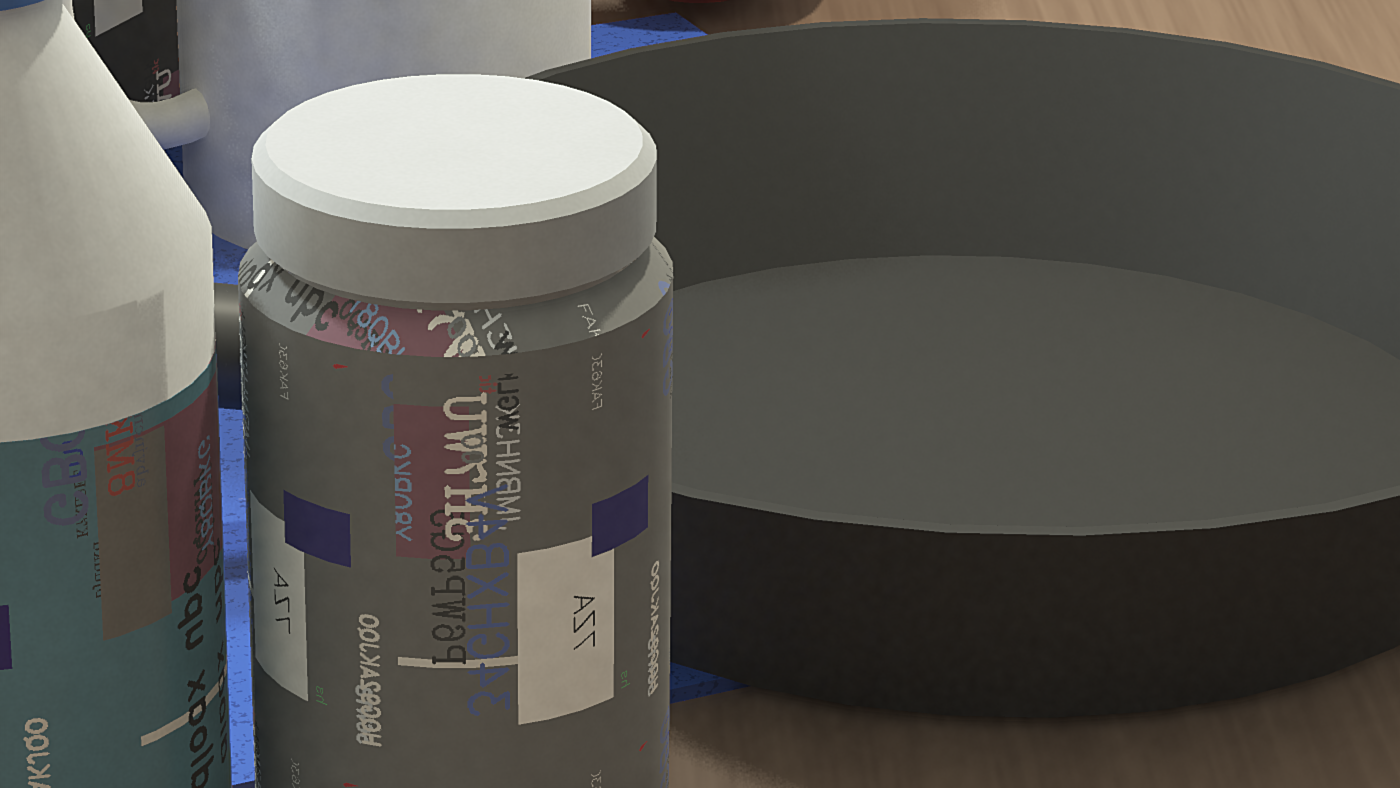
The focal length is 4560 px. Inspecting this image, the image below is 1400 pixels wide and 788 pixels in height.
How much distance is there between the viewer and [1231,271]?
35.59 inches

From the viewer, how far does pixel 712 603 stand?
0.742 meters

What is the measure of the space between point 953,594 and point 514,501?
0.356 feet

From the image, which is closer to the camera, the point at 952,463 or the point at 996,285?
the point at 952,463

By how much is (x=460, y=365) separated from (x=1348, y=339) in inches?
11.82

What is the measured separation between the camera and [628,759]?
66.7cm

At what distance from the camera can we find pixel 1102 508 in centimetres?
81.2

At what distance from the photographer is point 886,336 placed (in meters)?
0.881

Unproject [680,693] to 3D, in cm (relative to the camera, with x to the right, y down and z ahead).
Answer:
(-0.3, 5.0, 75.7)

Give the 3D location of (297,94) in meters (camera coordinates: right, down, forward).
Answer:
(-0.080, -0.060, 0.907)

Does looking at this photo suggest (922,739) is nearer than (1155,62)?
Yes

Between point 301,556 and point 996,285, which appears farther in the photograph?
point 996,285

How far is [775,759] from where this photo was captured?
74.0 centimetres

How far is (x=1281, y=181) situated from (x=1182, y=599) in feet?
0.642

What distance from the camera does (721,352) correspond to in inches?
34.37

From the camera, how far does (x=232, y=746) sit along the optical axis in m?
0.736

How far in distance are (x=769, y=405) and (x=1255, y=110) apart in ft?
0.417
